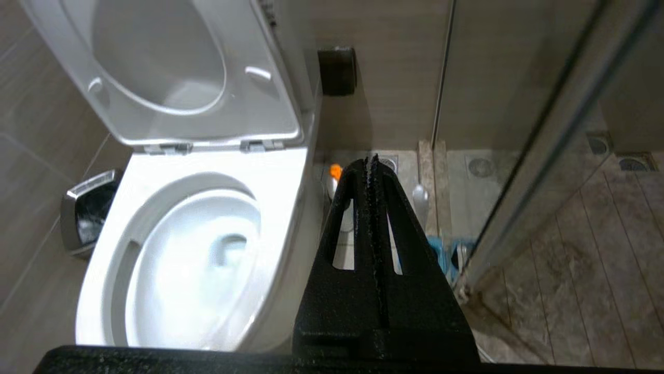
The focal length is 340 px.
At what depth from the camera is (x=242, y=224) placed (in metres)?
0.782

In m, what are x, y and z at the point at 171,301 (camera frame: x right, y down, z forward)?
(-0.330, 0.239, 0.689)

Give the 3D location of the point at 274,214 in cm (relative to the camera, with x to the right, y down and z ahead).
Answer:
(-10.5, 5.1, 61.8)

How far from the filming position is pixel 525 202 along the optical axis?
345 mm

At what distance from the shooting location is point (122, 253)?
64.3 cm

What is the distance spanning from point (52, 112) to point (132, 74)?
47.0 cm

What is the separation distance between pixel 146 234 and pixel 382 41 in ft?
2.301

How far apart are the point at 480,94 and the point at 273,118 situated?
570 mm

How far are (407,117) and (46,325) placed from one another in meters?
1.138

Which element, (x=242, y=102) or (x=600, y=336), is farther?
(x=600, y=336)

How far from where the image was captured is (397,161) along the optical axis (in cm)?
112.3

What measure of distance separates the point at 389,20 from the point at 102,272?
79.5 centimetres

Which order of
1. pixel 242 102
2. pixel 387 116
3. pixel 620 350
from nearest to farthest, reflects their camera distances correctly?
pixel 242 102, pixel 620 350, pixel 387 116

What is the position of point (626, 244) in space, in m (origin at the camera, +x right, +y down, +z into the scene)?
(0.782, 0.153, 0.859)

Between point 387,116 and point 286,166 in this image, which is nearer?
point 286,166

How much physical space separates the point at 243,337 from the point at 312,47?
0.592 metres

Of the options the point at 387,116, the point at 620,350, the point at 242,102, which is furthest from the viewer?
the point at 387,116

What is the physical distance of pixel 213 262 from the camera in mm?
781

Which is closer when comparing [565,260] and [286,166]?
[286,166]

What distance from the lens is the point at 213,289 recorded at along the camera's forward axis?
0.733 meters

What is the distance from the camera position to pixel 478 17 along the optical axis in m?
0.708

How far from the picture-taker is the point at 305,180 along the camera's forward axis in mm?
660

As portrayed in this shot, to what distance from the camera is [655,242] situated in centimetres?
85.2
